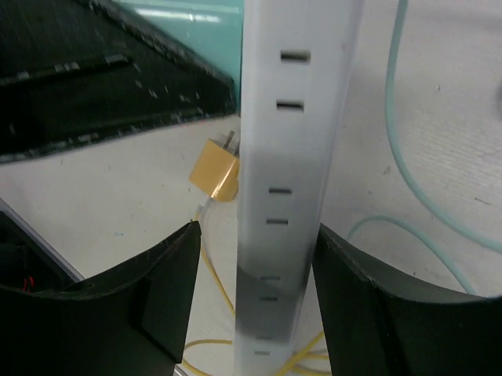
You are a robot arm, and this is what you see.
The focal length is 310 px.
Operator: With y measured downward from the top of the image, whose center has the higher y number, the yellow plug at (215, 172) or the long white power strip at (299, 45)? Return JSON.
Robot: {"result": "the yellow plug"}
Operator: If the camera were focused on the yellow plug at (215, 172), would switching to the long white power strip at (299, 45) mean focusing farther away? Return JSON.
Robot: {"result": "no"}
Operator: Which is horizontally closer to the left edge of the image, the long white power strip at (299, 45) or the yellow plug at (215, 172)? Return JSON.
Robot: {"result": "the yellow plug"}
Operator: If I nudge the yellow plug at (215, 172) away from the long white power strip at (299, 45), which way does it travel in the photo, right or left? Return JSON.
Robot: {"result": "left"}
